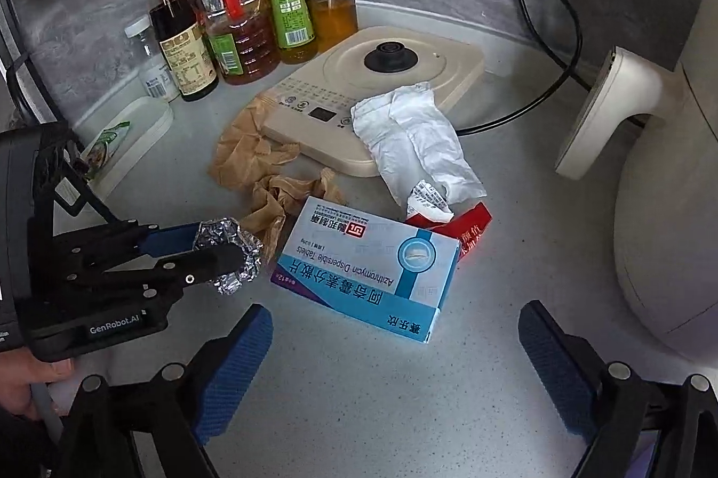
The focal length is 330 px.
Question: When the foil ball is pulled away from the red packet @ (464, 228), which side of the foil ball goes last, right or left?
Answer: right

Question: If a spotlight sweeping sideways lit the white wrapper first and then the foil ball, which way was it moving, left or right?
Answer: left

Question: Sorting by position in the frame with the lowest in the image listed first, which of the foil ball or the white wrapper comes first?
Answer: the foil ball

